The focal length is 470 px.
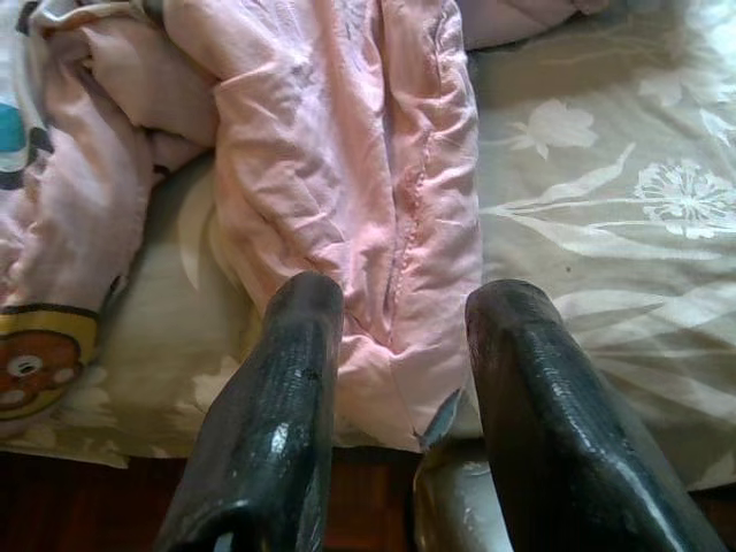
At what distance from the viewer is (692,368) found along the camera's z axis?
0.828 ft

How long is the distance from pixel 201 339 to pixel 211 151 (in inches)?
4.65

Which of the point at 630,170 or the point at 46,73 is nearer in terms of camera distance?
the point at 46,73

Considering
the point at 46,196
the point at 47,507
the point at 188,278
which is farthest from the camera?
the point at 47,507

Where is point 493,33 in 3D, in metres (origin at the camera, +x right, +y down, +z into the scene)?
(0.085, -0.167, 0.319)

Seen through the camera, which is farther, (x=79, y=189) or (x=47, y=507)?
(x=47, y=507)

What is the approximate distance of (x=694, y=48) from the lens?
0.33 meters

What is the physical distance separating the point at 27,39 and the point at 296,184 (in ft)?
0.49

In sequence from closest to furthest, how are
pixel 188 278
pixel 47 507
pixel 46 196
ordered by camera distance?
pixel 46 196 < pixel 188 278 < pixel 47 507

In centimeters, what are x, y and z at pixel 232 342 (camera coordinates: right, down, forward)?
(-7.9, 3.8, 26.6)

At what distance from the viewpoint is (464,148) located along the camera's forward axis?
0.25 meters

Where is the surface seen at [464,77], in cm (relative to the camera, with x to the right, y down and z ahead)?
(5.0, -10.7, 25.0)

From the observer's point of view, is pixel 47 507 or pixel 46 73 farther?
pixel 47 507

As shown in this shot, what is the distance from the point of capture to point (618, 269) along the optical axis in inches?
10.41

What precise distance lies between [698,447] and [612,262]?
11.9 centimetres

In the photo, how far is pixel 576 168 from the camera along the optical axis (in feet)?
0.96

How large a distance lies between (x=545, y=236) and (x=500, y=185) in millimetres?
42

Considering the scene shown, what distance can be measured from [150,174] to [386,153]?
0.13 meters

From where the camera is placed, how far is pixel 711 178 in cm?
28.6

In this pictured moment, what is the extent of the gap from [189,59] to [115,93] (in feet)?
0.14

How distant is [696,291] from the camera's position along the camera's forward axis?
0.26 meters

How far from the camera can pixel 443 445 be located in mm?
282

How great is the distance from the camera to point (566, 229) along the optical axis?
0.28 metres
